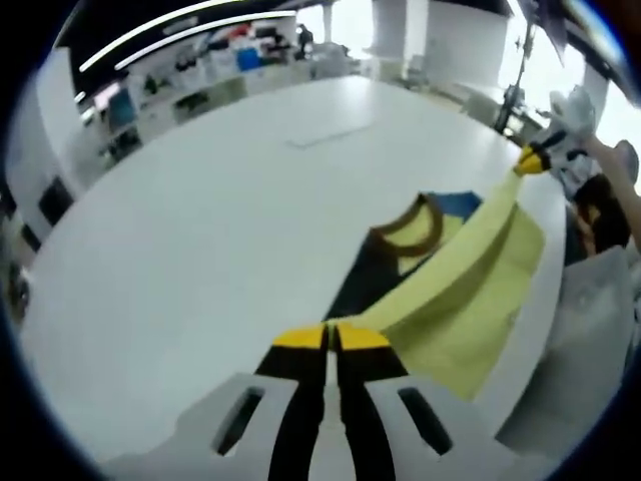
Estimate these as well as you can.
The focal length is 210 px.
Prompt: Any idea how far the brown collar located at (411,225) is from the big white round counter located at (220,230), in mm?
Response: Roughly 275 millimetres in a straight line.

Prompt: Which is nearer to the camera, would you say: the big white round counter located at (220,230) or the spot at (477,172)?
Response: Going with the big white round counter located at (220,230).

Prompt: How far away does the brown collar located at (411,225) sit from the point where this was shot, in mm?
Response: About 283 millimetres.

